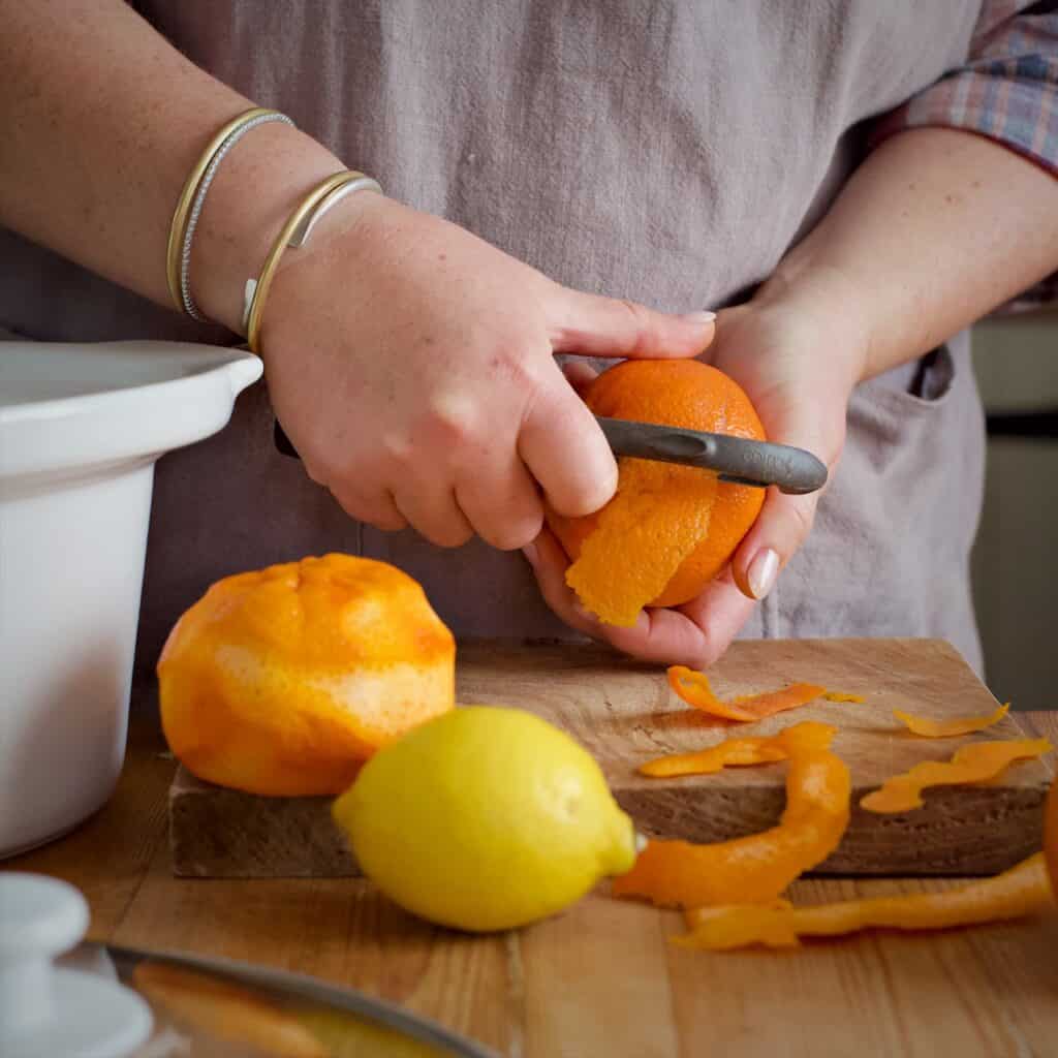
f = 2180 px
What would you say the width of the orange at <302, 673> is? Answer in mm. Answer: The orange at <302, 673>: about 87 mm.
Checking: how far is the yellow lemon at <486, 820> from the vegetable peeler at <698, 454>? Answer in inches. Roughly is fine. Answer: I get 7 in.
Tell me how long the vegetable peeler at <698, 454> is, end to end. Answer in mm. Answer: Looks like 179 mm.
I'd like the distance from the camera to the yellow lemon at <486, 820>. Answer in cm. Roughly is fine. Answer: 58 cm or so.
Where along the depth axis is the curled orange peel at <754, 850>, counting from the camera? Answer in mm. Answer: Estimated at 637 mm.
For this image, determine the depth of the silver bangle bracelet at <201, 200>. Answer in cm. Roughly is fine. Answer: It's about 72 cm away.
